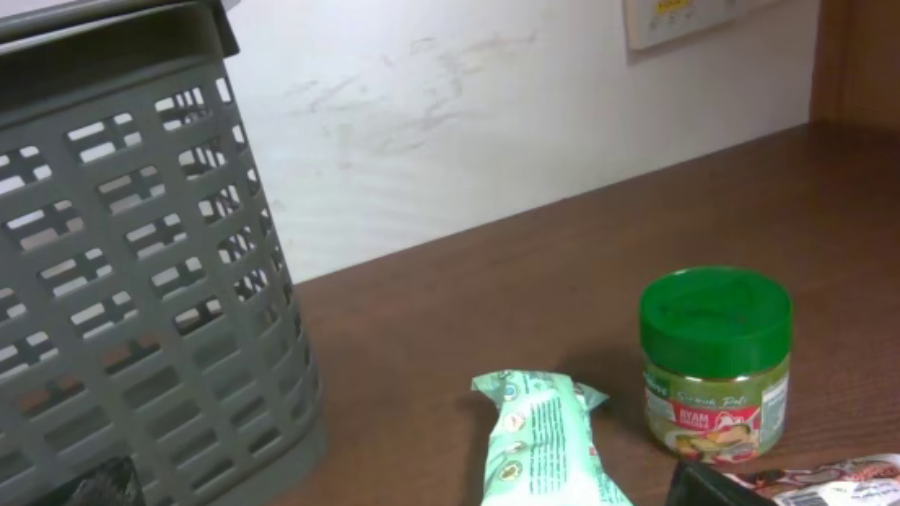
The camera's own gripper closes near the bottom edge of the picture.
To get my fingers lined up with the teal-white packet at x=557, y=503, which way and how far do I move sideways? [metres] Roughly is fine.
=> right 0.07 metres
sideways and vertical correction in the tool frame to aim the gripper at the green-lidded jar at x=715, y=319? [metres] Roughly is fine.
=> right 0.15 metres and down 0.04 metres
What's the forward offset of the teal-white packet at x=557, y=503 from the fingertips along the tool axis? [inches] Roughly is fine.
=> 4 inches
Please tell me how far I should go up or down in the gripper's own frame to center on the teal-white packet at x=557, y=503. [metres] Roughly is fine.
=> down 0.12 metres
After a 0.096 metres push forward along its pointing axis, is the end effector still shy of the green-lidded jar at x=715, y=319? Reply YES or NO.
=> YES
